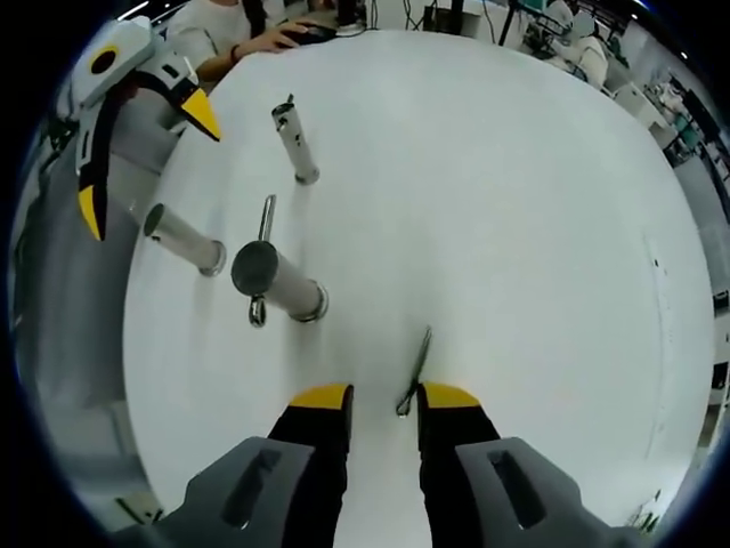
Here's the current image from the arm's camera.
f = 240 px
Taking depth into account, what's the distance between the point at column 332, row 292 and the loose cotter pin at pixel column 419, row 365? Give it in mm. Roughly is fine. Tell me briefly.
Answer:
Roughly 64 mm in a straight line.
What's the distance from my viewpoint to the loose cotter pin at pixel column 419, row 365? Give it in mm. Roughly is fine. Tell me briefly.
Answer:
125 mm, roughly.
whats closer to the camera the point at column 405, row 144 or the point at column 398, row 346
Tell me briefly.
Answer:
The point at column 398, row 346, I think.
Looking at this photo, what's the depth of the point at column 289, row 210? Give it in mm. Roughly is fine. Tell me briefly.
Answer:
Roughly 154 mm.
